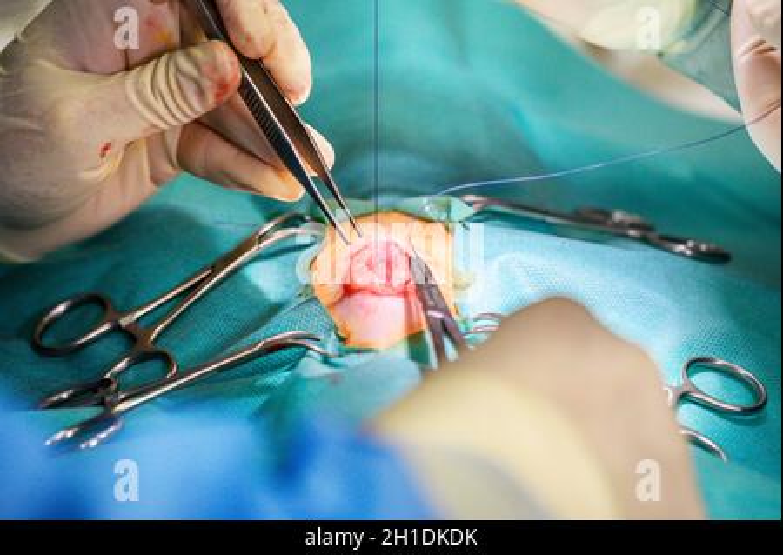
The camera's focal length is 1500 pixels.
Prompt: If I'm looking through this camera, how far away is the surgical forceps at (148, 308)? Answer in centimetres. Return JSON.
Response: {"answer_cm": 51}

